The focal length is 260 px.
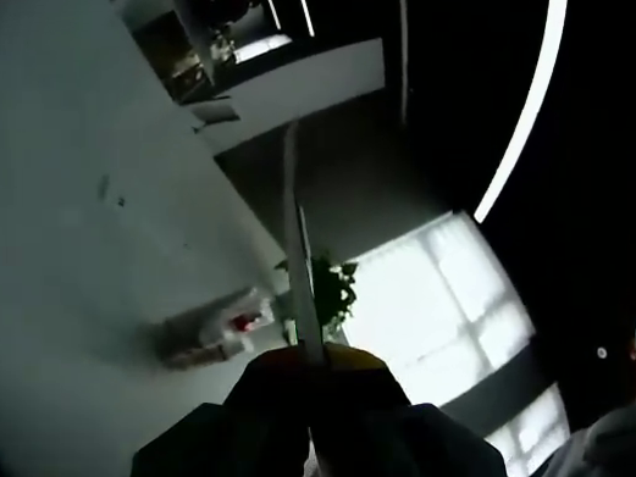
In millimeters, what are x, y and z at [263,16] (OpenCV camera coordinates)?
(-1211, -4786, 3976)

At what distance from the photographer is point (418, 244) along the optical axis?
267.8cm

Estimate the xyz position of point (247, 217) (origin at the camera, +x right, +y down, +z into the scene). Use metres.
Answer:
(-0.333, -0.096, 1.185)

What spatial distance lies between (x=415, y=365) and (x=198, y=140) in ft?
8.100

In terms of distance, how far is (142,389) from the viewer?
0.220 metres

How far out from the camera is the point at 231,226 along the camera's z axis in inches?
35.09

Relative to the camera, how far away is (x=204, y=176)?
803 mm

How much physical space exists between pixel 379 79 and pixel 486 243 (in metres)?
2.356

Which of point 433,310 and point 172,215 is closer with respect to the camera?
point 172,215

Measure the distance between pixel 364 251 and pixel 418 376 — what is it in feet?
4.606

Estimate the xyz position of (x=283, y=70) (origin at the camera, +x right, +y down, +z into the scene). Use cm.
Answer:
(-35.4, -171.2, 222.6)

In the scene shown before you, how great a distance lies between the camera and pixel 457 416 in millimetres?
1805

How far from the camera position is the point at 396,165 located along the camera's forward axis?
307.6cm

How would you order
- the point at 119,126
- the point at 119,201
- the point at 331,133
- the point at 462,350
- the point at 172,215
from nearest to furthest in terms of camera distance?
1. the point at 119,201
2. the point at 119,126
3. the point at 172,215
4. the point at 462,350
5. the point at 331,133

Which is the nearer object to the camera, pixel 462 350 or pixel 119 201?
pixel 119 201

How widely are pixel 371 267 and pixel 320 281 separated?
65.33 inches

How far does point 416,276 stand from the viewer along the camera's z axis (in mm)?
2535

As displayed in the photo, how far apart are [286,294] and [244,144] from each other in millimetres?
2695

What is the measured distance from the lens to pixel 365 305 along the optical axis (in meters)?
2.499

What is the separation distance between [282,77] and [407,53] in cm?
138.9

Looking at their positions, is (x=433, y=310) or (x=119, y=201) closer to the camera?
(x=119, y=201)

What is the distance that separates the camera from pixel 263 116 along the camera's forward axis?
2643 mm

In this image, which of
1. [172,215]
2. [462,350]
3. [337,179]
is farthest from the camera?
[337,179]
